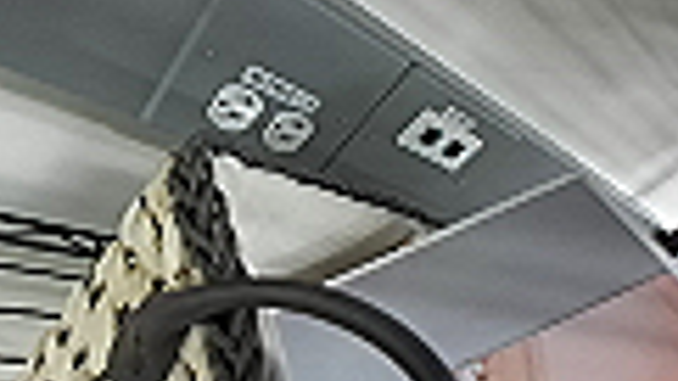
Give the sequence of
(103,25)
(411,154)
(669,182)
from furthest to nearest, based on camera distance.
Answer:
(669,182), (411,154), (103,25)

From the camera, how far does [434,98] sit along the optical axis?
362 millimetres

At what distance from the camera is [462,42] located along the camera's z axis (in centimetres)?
39.4

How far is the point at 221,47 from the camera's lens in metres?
0.300

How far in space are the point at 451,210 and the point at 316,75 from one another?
0.653 ft

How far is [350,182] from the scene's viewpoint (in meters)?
0.401

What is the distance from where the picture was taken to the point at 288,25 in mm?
301

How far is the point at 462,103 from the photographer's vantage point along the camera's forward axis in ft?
1.217

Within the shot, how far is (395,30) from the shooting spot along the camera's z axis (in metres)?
0.370

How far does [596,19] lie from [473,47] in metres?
0.104

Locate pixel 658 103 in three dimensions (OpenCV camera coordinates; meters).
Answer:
(0.315, -0.085, 0.491)

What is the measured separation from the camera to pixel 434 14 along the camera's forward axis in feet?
1.217

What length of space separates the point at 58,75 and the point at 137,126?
0.278ft

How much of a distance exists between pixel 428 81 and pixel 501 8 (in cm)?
9.1

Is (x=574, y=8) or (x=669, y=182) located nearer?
(x=574, y=8)

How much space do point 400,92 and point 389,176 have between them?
79 mm

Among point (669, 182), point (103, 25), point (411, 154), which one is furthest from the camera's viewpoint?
point (669, 182)

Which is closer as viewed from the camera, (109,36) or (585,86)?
(109,36)

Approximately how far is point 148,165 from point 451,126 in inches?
9.34

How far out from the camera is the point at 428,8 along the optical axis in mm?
367

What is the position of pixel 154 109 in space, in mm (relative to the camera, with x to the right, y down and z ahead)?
(-115, -51, 317)

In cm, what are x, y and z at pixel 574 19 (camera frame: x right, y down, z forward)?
(18.8, -13.6, 40.1)

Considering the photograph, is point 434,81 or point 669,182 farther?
point 669,182
